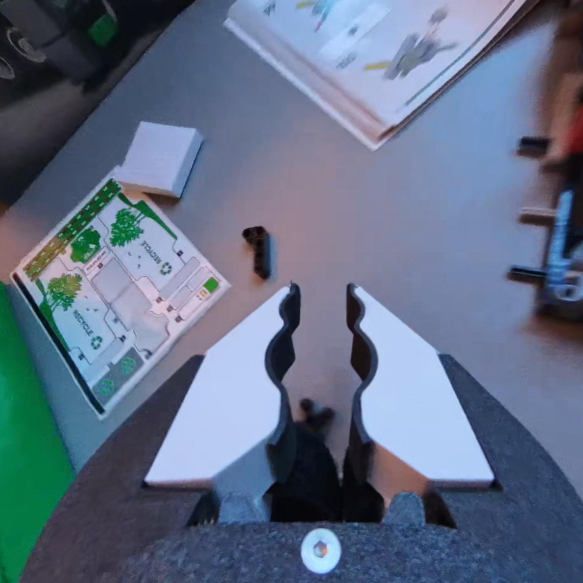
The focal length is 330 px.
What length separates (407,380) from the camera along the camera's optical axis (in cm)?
8.2

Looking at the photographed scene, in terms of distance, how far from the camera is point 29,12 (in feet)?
0.815

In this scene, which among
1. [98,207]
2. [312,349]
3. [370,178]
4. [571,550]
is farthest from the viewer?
[98,207]

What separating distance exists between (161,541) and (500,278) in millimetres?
174

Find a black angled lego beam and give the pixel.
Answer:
(258, 249)

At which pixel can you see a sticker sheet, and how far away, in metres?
[119,289], 0.237 metres

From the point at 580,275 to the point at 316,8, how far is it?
251 millimetres

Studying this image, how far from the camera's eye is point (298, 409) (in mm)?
171

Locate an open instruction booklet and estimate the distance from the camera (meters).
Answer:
(391,25), 0.226 meters

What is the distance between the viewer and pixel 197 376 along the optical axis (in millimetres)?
89

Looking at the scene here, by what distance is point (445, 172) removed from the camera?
0.186 meters

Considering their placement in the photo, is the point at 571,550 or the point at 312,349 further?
the point at 312,349

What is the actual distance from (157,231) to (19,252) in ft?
0.402

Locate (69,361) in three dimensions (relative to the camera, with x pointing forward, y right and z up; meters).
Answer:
(0.232, -0.146, -0.049)

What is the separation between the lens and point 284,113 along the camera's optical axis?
23.7 centimetres

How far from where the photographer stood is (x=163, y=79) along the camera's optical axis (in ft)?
0.939

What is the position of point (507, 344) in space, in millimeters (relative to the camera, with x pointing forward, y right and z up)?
(147, 107, -27)

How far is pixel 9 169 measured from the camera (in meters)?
0.285

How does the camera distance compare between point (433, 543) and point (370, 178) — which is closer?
point (433, 543)

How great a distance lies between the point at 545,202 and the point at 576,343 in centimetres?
7.5
